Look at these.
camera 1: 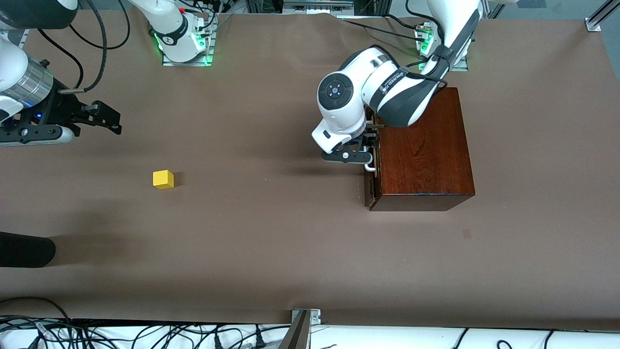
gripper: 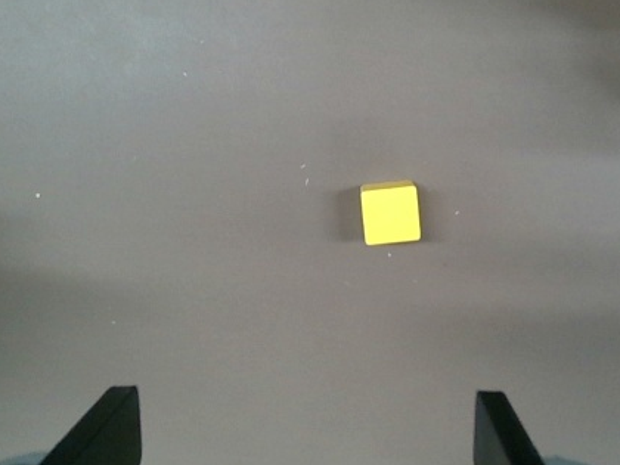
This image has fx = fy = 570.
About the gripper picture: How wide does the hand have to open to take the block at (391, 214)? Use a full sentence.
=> From the image, the width of the block at (391, 214) is estimated at 51mm.
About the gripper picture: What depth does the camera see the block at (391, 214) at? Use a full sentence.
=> The camera is separated from the block at (391, 214) by 507mm.
